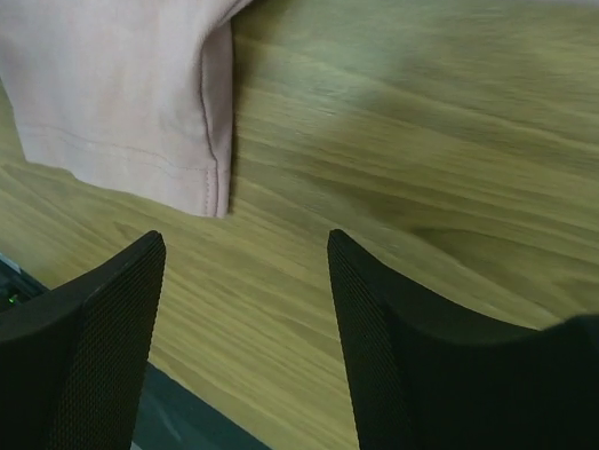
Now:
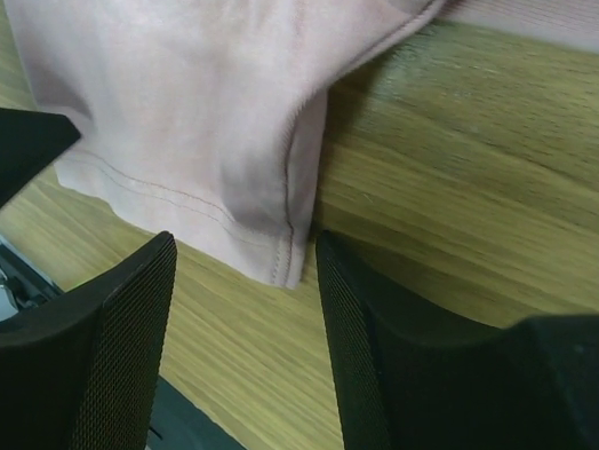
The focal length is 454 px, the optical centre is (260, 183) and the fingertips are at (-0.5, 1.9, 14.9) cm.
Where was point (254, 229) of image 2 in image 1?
[188, 167]
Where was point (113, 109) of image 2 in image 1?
[72, 82]
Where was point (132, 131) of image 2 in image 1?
[88, 99]
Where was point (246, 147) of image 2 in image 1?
[173, 91]
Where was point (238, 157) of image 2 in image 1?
[169, 103]
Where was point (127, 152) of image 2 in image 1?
[85, 119]
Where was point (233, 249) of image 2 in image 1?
[174, 190]
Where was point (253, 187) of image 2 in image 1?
[181, 125]
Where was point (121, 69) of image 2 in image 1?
[78, 46]
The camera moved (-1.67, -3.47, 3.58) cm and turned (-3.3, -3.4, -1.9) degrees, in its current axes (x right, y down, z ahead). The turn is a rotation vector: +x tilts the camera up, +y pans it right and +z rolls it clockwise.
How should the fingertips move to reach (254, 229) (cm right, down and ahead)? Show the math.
Match in image 1: (188, 167)
Lens distortion: small
Corrected for the turn = (188, 167) rotated by (3.3, 3.4, 1.9) degrees = (216, 139)
Shift in y = 139 − 229 = -90 px
Pixels from centre = 139 − 183 = -44 px
Depth = (focal length × move down − pixels from centre × move ahead) ÷ shift = (454 × (-3.47) − (-44) × 3.58) ÷ (-90) = (-1575.38 − (-157.52)) ÷ (-90) = -1417.86 ÷ (-90) = 15.8 cm
Right of the camera = (x − centre x) × depth ÷ focal length = (254 − 260) × 15.8 ÷ 454 = -0.2 cm
Down from the camera = (y − centre y) × depth ÷ focal length = (229 − 183) × 15.8 ÷ 454 = 1.6 cm
From the fingertips = (right, down, depth) − fingertips = (-0.2, 1.6, 15.8) − (-0.5, 1.9, 14.9) = (0.3, -0.3, 0.9) cm
Between the fingers? maybe
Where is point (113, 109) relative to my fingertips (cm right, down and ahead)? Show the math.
Match in image 1: (72, 82)
Lens distortion: small
Corrected for the turn = (72, 82) rotated by (3.3, 3.4, 1.9) degrees = (104, 51)
Shift in y = 51 − 109 = -58 px
Pixels from centre = 51 − 183 = -132 px
Depth = (focal length × move down − pixels from centre × move ahead) ÷ shift = (454 × (-3.47) − (-132) × 3.58) ÷ (-58) = (-1575.38 − (-472.56)) ÷ (-58) = -1102.82 ÷ (-58) = 19.0 cm
Right of the camera = (x − centre x) × depth ÷ focal length = (113 − 260) × 19.0 ÷ 454 = -6.2 cm
Down from the camera = (y − centre y) × depth ÷ focal length = (109 − 183) × 19.0 ÷ 454 = -3.1 cm
From the fingertips = (right, down, depth) − fingertips = (-6.2, -3.1, 19.0) − (-0.5, 1.9, 14.9) = (-5.7, -5.0, 4.1) cm
Between the fingers? no
